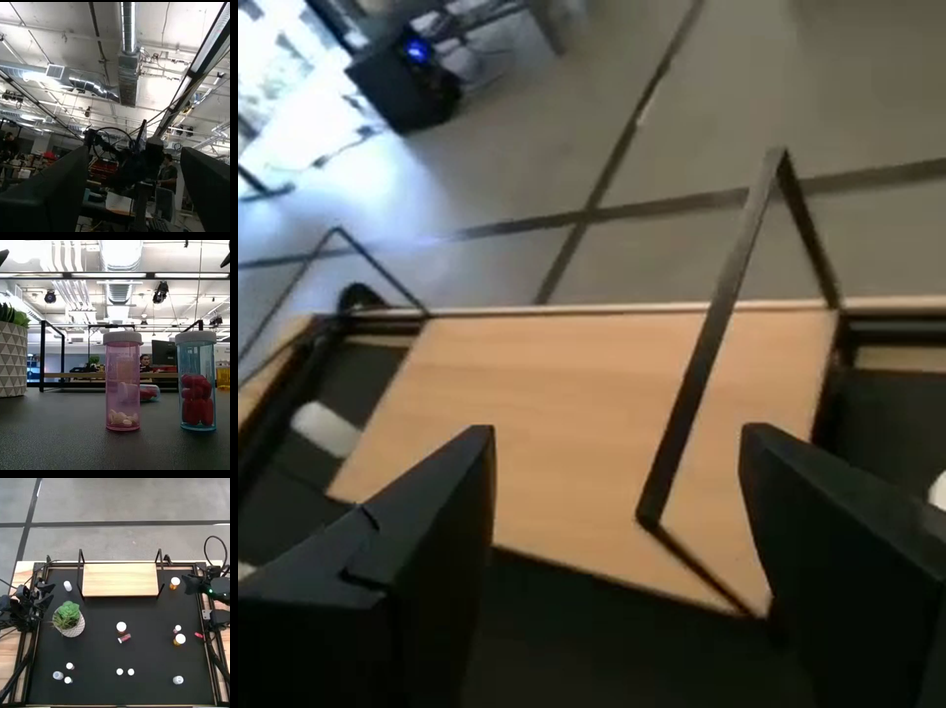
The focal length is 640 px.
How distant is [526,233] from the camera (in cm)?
190.1

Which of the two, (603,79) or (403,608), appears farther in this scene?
(603,79)

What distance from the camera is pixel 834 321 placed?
1.293 ft

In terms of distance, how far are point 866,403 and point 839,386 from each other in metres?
0.020

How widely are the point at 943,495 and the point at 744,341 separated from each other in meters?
0.143

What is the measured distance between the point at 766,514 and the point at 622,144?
1.994 meters

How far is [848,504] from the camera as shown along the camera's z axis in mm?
76

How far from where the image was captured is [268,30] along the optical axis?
2.720 m

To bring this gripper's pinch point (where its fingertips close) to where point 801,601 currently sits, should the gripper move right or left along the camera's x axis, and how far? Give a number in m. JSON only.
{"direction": "right", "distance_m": 0.021}

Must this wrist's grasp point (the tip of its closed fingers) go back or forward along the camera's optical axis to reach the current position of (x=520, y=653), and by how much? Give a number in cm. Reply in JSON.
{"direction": "forward", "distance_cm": 26.4}

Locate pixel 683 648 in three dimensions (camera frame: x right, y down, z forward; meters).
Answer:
(0.049, 0.158, 0.343)

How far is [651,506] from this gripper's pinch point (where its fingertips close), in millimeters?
121

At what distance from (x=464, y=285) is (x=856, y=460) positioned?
1.608 meters

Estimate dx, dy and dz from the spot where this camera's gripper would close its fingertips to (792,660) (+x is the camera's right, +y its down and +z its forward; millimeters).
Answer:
(93, 135, 212)

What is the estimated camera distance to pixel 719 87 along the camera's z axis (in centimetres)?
193.8

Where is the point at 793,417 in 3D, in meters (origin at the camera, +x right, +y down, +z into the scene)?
(0.110, 0.035, 0.351)

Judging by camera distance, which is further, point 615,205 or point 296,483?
point 615,205

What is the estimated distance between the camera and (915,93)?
5.249ft

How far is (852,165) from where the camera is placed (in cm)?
153.7

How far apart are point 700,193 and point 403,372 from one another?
1.330 metres

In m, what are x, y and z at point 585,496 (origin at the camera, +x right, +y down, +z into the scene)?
(-0.004, 0.082, 0.366)

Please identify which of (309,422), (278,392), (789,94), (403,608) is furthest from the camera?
(789,94)

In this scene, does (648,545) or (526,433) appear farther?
(526,433)

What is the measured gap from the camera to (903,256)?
1.333 meters

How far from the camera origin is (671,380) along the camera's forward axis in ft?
1.286

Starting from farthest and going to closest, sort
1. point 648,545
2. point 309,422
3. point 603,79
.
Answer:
point 603,79 → point 309,422 → point 648,545

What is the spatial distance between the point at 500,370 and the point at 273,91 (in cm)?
295.6
